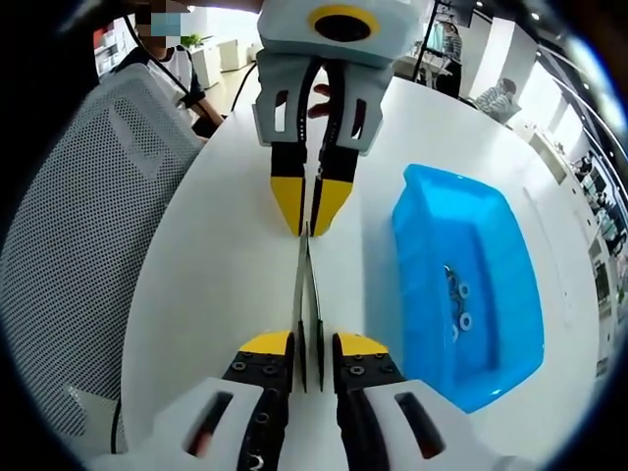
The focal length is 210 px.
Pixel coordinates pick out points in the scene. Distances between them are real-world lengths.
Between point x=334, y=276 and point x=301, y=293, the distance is 0.026 metres.
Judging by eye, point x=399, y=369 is 0.114 metres from the camera.
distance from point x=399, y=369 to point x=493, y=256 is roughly 0.141 metres
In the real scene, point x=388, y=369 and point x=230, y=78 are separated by 3.752 metres, point to point.
